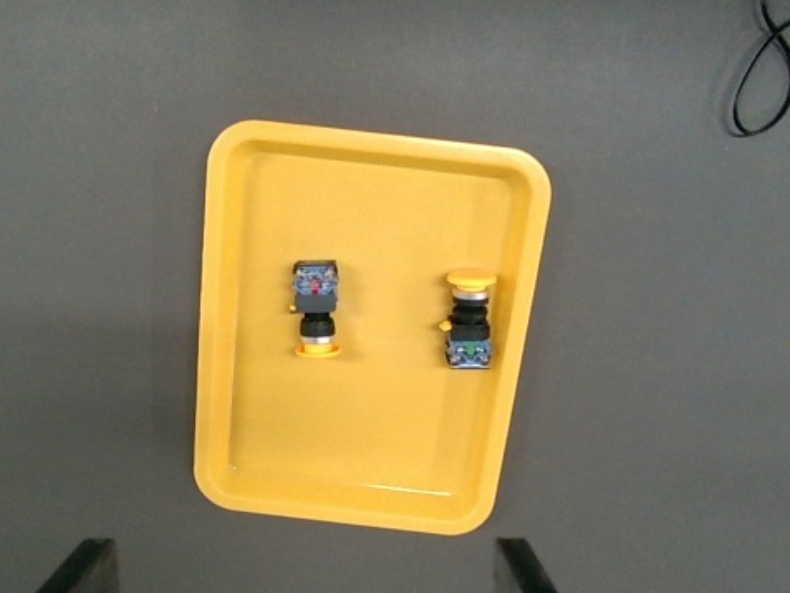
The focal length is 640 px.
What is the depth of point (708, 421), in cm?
55.6
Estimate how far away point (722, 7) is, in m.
0.471
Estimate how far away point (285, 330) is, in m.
0.554
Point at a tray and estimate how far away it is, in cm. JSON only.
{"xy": [373, 436], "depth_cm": 57.7}
